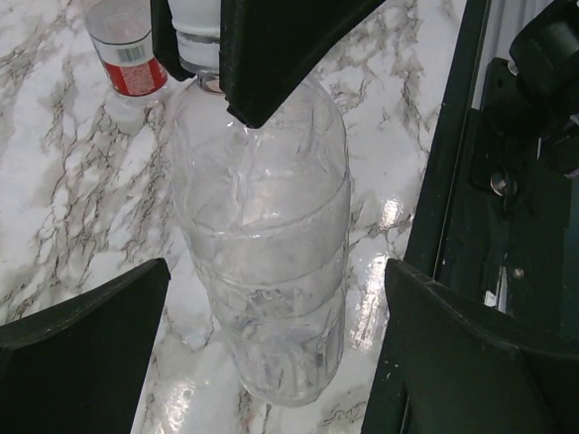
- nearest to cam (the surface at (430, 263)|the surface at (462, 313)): The surface at (462, 313).
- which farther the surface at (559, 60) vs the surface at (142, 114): The surface at (142, 114).
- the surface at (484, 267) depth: 39 centimeters.
